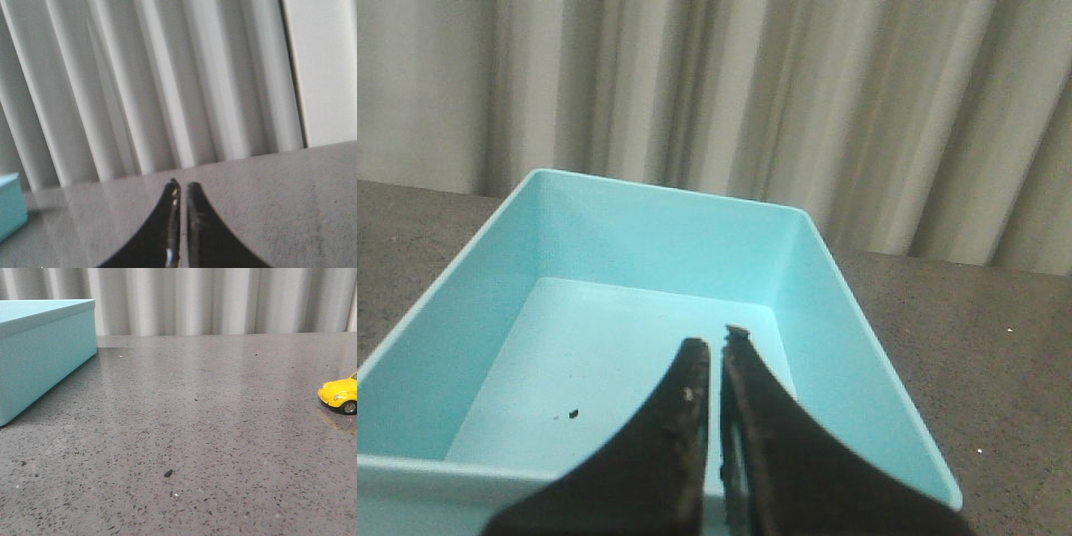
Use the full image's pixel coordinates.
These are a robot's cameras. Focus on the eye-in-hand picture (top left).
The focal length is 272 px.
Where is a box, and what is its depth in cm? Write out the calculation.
Pixel: (11, 203)
Edge pixels: (14, 173), (14, 232)
Size in the image = 232 - 173 = 59 px
Physical size ≈ 12.0 cm
Depth = focal length × physical size / size in the image = 272 × 12.0 / 59 = 55.3 cm
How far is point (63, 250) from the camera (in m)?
0.436
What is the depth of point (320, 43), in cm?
58.5
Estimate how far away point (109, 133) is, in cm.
73.4
